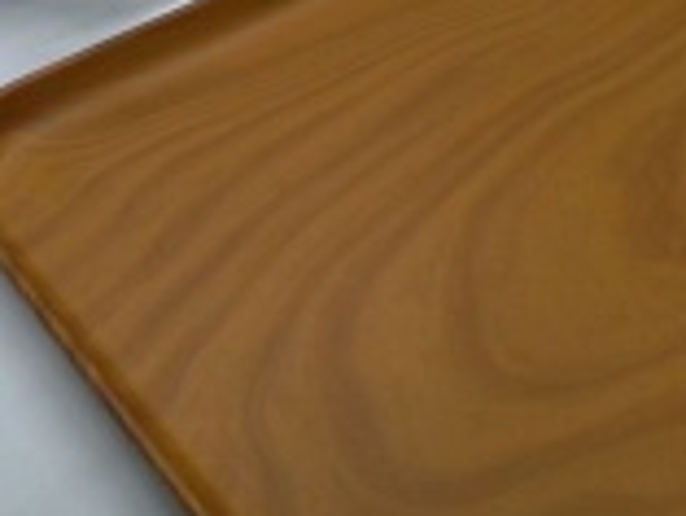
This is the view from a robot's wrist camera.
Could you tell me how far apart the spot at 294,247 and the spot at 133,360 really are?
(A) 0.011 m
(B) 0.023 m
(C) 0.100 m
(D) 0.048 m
(D) 0.048 m
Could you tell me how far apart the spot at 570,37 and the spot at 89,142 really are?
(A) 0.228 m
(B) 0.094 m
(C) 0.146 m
(C) 0.146 m
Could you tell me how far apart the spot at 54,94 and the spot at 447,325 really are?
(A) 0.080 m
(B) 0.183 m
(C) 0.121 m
(C) 0.121 m
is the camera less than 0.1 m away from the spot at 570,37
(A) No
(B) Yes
(A) No
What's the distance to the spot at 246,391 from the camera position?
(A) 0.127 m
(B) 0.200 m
(B) 0.200 m
